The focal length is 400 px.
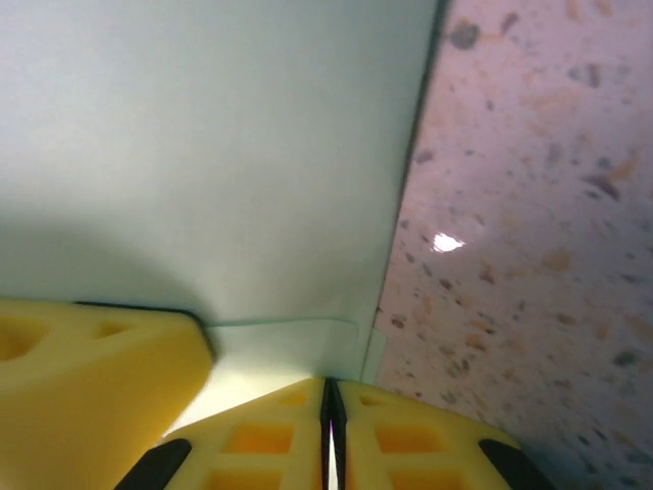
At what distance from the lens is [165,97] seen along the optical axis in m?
0.064

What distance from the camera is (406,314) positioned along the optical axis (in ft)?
0.235

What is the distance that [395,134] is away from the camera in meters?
0.060

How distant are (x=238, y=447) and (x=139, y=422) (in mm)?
17

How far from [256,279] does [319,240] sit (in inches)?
0.65

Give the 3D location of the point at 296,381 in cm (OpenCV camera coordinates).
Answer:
(-0.7, 3.0, 9.2)

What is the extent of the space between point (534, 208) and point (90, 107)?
7.1 centimetres

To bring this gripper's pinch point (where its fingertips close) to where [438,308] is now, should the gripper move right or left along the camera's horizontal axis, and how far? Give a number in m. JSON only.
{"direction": "right", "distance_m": 0.017}

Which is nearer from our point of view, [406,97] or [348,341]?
[406,97]

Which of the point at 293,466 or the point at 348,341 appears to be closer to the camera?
the point at 293,466

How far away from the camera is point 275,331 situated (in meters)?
0.085

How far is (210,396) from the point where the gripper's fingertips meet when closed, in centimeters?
3.3

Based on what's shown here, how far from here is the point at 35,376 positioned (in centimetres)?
5.2

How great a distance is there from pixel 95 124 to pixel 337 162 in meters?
0.043

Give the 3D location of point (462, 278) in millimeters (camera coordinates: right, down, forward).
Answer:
(21, 4, 62)

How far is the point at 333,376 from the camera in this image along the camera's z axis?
8.8 cm

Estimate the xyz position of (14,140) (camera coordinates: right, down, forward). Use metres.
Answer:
(-0.057, -0.020, 0.071)

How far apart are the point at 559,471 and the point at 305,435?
0.040 metres

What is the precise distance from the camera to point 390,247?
0.070 m

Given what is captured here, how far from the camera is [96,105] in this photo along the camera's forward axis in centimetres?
6.7

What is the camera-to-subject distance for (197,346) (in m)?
0.078

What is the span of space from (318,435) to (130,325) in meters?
0.038

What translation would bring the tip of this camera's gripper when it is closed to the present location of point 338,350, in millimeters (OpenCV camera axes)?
(1, -13, -9)

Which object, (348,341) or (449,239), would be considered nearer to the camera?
(449,239)
